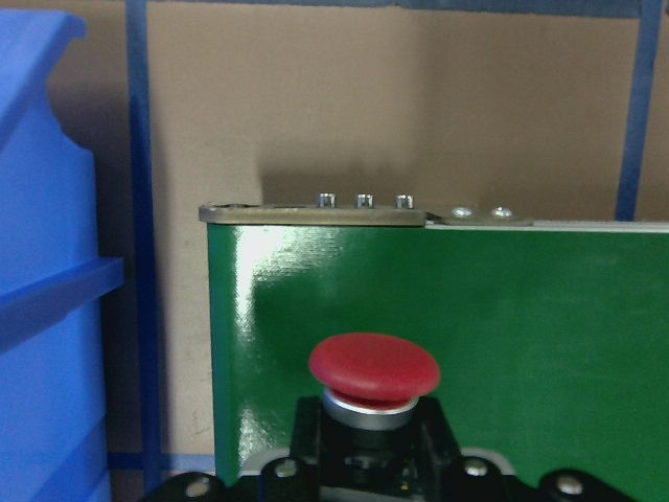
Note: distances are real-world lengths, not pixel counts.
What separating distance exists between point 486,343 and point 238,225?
10.1 cm

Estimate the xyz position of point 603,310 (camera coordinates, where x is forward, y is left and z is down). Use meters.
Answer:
(0.180, -0.099, 0.021)

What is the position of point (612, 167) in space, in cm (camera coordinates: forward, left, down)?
(23.8, -13.5, -4.2)

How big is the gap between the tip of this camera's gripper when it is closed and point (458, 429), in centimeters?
4.6

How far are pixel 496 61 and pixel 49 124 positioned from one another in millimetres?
196

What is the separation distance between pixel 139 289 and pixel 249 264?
0.103 m

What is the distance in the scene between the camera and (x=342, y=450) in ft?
0.453

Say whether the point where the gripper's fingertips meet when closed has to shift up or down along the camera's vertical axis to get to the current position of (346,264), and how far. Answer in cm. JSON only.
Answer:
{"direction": "up", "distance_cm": 5.3}

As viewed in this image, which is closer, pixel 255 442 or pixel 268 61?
pixel 255 442

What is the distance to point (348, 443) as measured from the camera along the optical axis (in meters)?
0.138

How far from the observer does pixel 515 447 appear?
0.189 m

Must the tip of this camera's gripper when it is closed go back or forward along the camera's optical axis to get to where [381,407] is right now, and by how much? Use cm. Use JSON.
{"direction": "back", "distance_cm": 2.2}

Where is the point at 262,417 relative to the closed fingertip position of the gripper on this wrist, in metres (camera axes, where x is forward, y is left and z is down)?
(0.026, 0.041, 0.006)

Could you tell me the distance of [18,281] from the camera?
0.170 meters

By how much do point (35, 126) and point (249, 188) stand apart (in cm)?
9.2

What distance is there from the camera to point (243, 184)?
0.782 feet

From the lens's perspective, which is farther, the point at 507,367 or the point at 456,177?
the point at 456,177

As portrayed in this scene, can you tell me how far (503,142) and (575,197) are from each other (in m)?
0.046

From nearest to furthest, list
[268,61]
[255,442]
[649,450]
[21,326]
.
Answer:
[255,442] → [21,326] → [649,450] → [268,61]

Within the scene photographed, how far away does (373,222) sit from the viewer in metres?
0.172

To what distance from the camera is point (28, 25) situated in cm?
17.6

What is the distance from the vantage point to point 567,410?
18.7 cm

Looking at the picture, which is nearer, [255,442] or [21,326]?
[255,442]

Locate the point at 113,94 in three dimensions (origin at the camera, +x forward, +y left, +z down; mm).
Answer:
(231, 107, -76)

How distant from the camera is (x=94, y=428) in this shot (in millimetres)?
243

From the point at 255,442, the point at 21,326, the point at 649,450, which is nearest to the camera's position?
the point at 255,442

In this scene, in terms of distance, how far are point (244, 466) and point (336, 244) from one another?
82 millimetres
